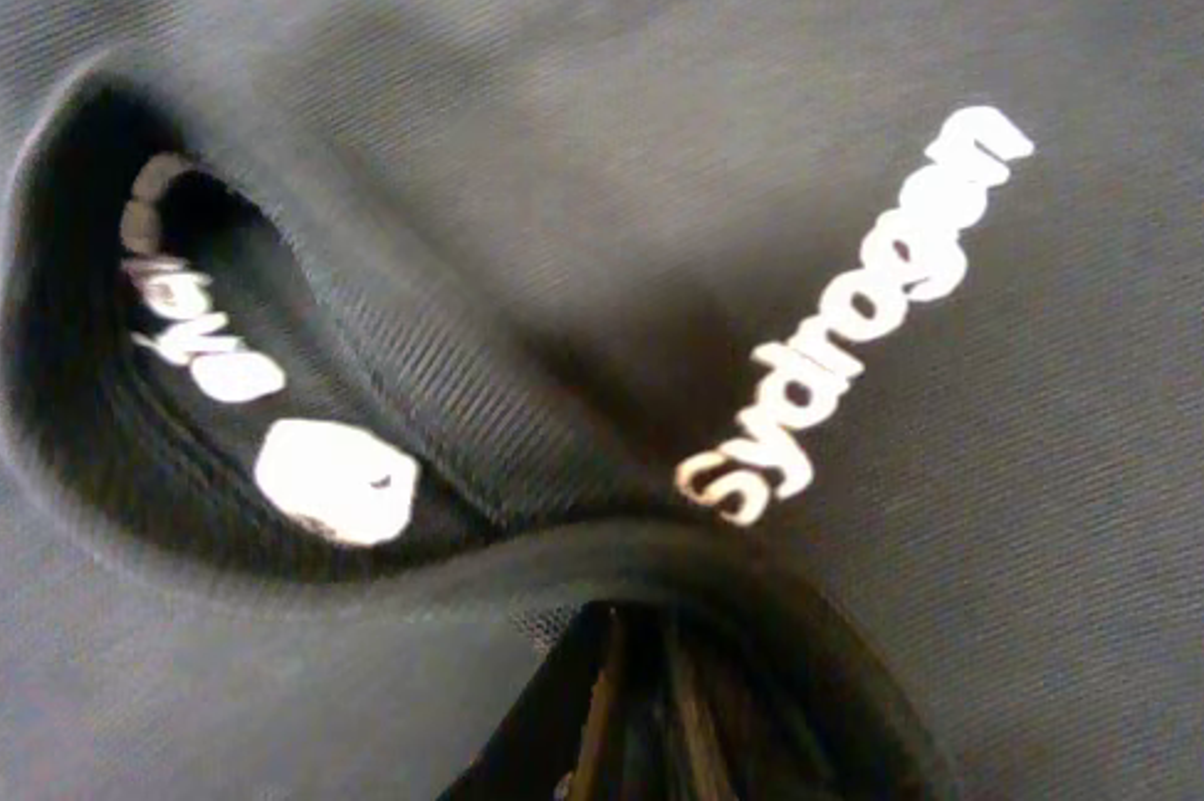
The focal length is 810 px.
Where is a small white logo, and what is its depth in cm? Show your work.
Location: (913, 258)
Endpoints: (715, 506), (1004, 120)
Apparent size = √((1004 − 715)² + (506 − 120)²) = 482 px
True size ≈ 6.3 cm
Distance = focal length × true size / apparent size = 810 × 6.3 / 482 = 10.6 cm
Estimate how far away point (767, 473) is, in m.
0.102
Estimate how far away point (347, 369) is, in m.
0.107
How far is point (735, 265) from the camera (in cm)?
10.5
